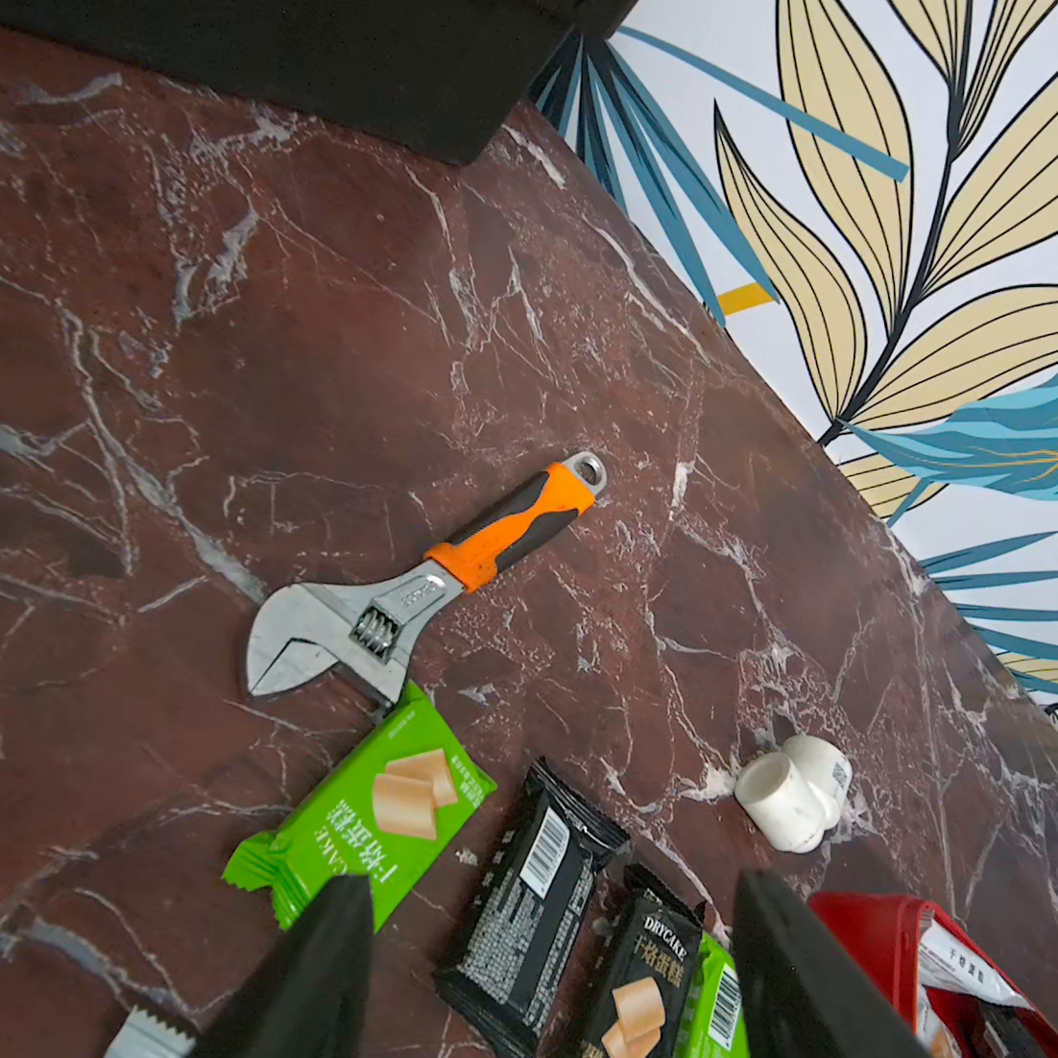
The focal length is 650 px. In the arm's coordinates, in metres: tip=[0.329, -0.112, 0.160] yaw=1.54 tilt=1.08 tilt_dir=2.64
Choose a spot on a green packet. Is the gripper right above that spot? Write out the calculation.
Green packet: pixel (369, 807)
Spot straight below the gripper: (247, 878)
Error right in the picture ≈ 0.033 m
Error up in the picture ≈ 0.020 m
Picture right, in the arm's axes = (cos(yaw), sin(yaw)) = (cos(1.54), sin(1.54)) = (0.031, 1.000)
Picture up, in the arm's axes = (-sin(yaw), cos(yaw)) = (-1.000, 0.031)
Move = error right * picture right + error up * picture up = 0.033 * (0.031, 1.000) + 0.020 * (-1.000, 0.031) = (-0.019, 0.034) m
New position = tip + move = (0.329, -0.112) + (-0.019, 0.034) = (0.310, -0.078) m
Distance to move = sqrt((-0.019)^2 + 0.034^2) = 0.039 m
Lined up (within 0.02 m)? 0.039 >= 0.02, so no
